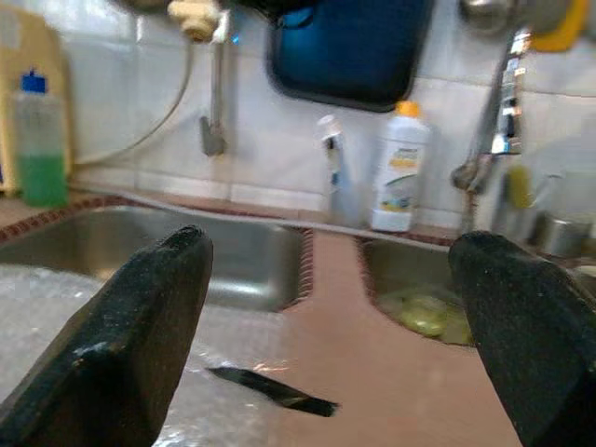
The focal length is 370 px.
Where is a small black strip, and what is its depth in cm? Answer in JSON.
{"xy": [271, 392], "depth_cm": 25.9}
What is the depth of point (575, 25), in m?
0.606
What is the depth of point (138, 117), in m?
0.710
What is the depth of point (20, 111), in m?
0.533
